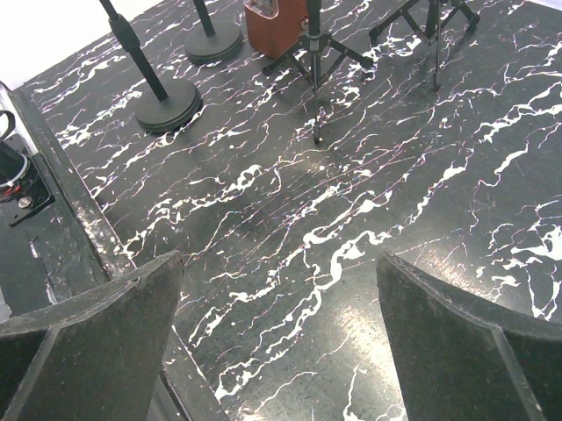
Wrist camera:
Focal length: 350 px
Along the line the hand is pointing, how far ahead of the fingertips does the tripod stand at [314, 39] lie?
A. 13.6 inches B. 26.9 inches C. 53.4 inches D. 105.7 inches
A. 13.6 inches
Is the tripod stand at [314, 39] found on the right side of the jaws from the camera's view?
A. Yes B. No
A. Yes
